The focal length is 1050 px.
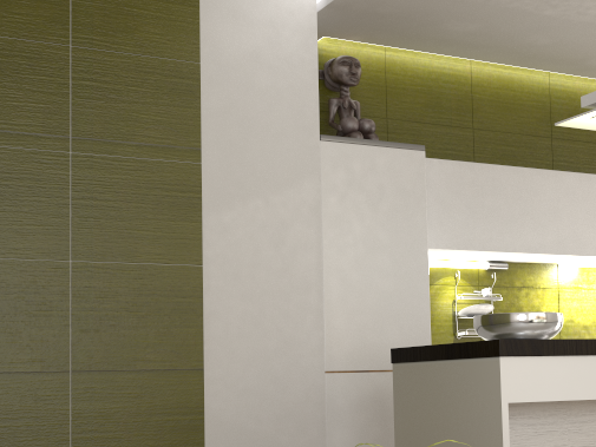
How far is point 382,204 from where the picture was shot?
15.2ft

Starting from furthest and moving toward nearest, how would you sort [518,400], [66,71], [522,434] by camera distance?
[66,71]
[522,434]
[518,400]

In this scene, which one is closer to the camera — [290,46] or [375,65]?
[290,46]

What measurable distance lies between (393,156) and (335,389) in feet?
3.54

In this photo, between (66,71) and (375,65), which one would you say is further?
(375,65)

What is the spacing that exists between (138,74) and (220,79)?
1.12 feet

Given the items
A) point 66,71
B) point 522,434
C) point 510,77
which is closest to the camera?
point 522,434

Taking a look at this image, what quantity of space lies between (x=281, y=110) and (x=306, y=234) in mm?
533

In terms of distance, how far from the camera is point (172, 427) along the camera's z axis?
13.3ft

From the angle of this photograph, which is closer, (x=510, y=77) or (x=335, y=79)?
(x=335, y=79)

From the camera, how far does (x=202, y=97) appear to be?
14.2 feet

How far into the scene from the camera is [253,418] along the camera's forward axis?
4.21m

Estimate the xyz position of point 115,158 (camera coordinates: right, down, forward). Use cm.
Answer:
(-70, -25, 413)

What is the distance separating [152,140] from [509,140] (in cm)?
217

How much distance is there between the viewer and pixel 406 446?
142 inches

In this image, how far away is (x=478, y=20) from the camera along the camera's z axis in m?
4.85

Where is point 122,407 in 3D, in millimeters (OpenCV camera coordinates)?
(-665, 700, 3994)

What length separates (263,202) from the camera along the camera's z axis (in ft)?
14.4

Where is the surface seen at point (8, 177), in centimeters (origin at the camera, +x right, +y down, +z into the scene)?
(-106, -17, 395)

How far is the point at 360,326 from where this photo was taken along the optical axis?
4.49 m

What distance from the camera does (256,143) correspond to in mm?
4402

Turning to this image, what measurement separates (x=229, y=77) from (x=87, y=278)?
3.39 feet

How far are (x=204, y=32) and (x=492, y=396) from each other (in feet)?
6.67
